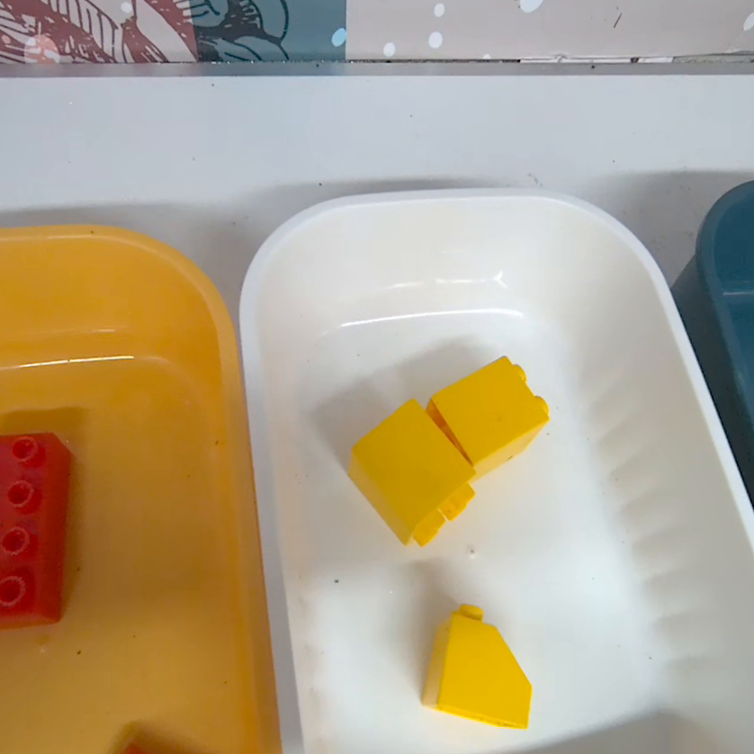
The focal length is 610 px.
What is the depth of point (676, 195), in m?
0.34
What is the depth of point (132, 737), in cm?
21.3
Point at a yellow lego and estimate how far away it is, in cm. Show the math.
Location: (476, 681)
Edges: (432, 655), (523, 673)
Apparent size = sqrt((523 - 432)^2 + (673 - 655)^2) = 93 px
Physical size: about 3.2 cm
Distance from the camera = focal length * physical size / apparent size = 610 * 3.2 / 93 = 21.0 cm
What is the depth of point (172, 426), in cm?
25.2
